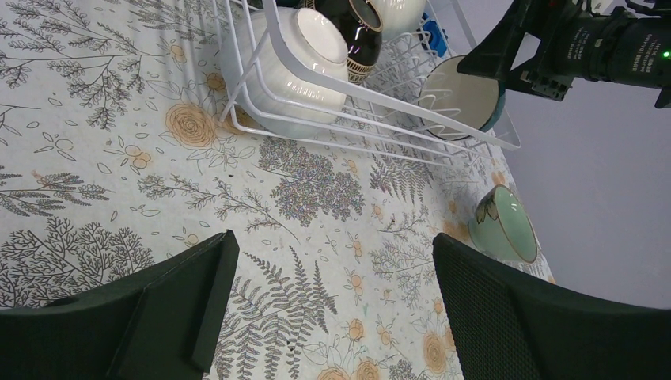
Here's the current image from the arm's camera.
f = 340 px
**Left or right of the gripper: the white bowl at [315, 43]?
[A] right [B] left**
B

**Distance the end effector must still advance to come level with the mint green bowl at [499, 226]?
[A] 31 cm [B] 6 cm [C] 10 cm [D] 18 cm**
D

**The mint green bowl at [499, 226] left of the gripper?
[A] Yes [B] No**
B

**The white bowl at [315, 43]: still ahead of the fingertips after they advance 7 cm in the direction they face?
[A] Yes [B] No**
A

